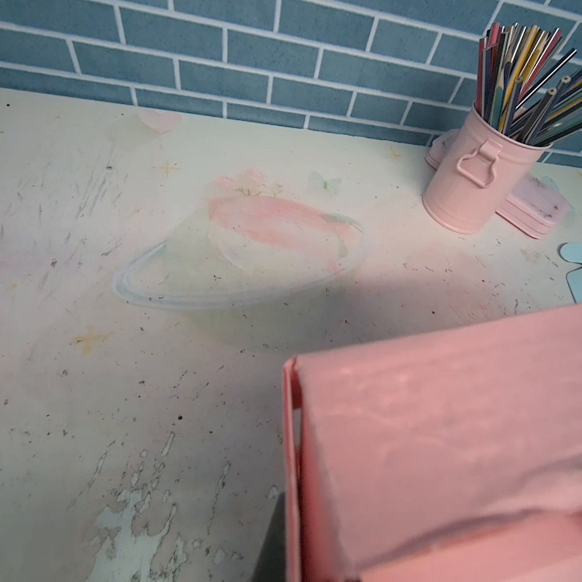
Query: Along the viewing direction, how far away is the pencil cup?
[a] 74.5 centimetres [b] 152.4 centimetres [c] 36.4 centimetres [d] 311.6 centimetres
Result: c
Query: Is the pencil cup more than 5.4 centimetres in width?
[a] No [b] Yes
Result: b
